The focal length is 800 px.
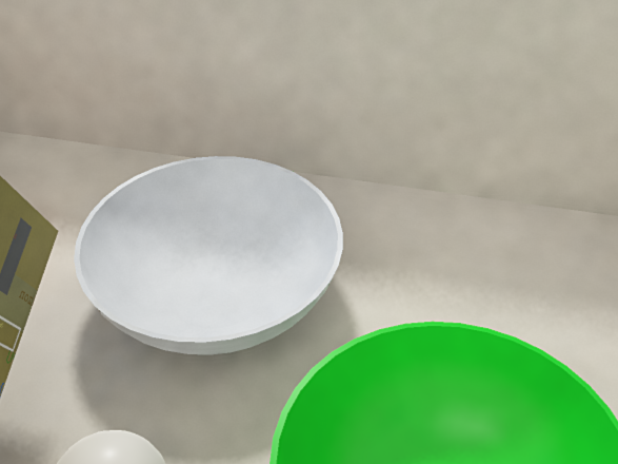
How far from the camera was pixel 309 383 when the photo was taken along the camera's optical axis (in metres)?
0.393

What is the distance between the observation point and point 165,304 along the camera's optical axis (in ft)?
1.640

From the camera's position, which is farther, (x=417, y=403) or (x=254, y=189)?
(x=254, y=189)

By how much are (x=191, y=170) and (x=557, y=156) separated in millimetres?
250

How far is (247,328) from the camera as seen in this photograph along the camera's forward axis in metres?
0.484

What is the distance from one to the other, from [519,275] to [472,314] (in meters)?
0.050

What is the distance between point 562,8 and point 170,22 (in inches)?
10.01

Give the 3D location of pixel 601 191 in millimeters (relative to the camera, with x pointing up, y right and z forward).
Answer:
(28, 206, 554)

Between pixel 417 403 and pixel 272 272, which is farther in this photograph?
pixel 272 272

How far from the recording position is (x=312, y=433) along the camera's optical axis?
1.308 ft

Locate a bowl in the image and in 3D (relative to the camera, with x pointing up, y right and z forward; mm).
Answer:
(208, 253), at (-14, -67, 532)

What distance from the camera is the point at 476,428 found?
0.425 meters

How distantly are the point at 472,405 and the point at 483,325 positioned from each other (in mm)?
77

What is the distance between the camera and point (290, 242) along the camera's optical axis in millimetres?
524

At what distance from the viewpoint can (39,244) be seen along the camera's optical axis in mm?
409

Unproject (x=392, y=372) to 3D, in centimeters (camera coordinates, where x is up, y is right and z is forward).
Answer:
(-7.5, 4.5, 42.5)

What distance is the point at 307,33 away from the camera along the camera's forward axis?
20.46 inches
